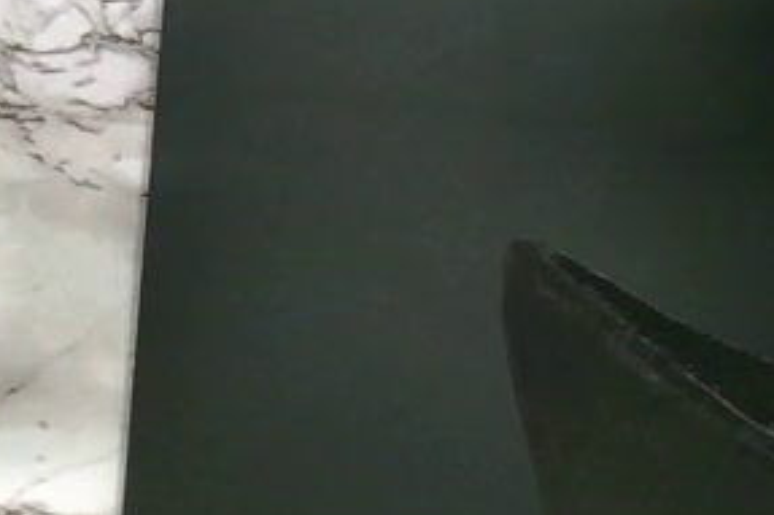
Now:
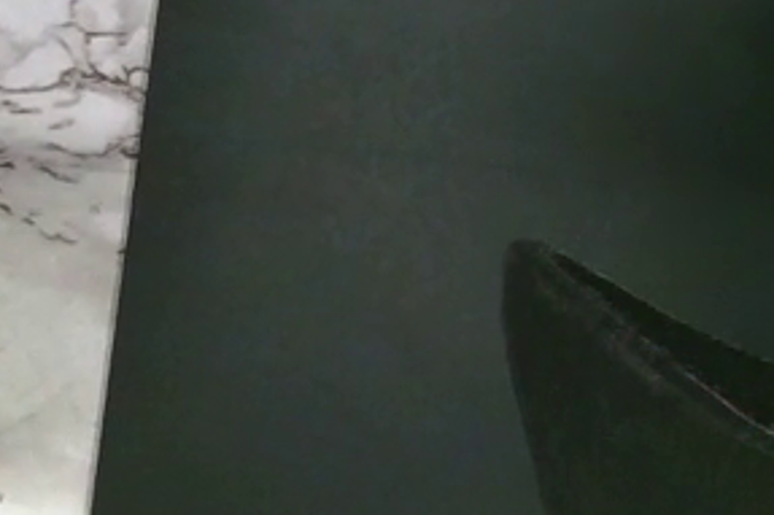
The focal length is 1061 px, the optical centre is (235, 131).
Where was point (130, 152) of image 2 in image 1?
[147, 104]
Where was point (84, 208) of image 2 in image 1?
[108, 157]
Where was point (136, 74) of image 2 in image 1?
[147, 34]
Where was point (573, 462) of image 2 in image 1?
on the gripper
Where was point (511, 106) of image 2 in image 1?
[490, 52]
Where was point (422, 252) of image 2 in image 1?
[417, 189]
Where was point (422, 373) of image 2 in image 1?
[426, 304]
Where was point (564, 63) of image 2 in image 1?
[538, 10]
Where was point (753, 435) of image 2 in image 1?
on the gripper
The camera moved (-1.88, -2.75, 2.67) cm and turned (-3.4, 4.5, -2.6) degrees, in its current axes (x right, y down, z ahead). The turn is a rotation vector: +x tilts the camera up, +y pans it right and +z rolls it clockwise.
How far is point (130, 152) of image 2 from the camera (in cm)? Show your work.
Match in image 1: (147, 104)
Lens distortion: small
Corrected for the turn = (147, 104) rotated by (3.4, -4.5, 2.6) degrees = (65, 34)
Disparity in y = 34 - 152 = -118 px
Pixels from centre = 34 - 131 = -97 px
Depth = (focal length × move down - pixels from centre × move ahead) / disparity = (1061 × (-2.75) - (-97) × 2.67) / (-118) = (-2917.75 - (-258.99)) / (-118) = -2658.76 / (-118) = 22.5 cm
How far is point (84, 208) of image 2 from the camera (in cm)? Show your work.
Match in image 1: (108, 157)
Lens distortion: small
Corrected for the turn = (108, 157) rotated by (3.4, -4.5, 2.6) degrees = (23, 86)
Disparity in y = 86 - 208 = -122 px
Pixels from centre = 86 - 131 = -45 px
Depth = (focal length × move down - pixels from centre × move ahead) / disparity = (1061 × (-2.75) - (-45) × 2.67) / (-122) = (-2917.75 - (-120.15)) / (-122) = -2797.6 / (-122) = 22.9 cm
